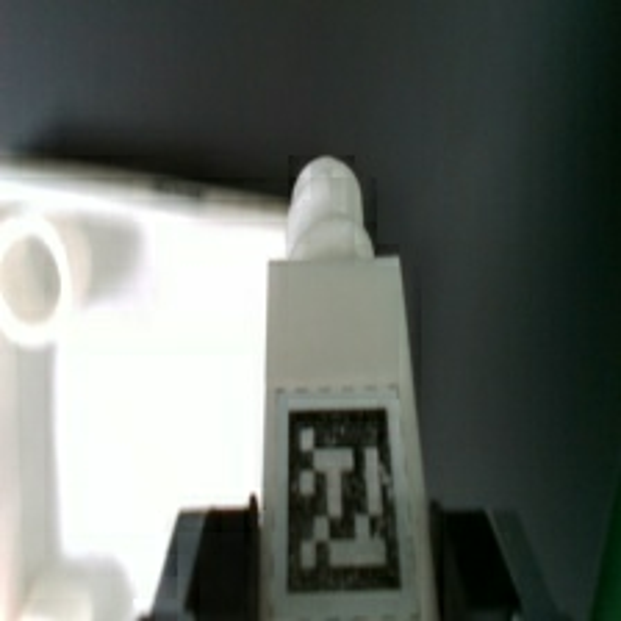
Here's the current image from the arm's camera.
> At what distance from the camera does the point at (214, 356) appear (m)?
about 0.223 meters
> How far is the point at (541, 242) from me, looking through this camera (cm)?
about 23.2 centimeters
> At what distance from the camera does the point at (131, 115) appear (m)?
about 0.204 meters
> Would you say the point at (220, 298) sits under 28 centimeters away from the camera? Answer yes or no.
yes
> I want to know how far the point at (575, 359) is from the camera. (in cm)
about 24.8 centimeters
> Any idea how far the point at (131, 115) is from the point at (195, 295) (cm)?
about 5.5 centimeters
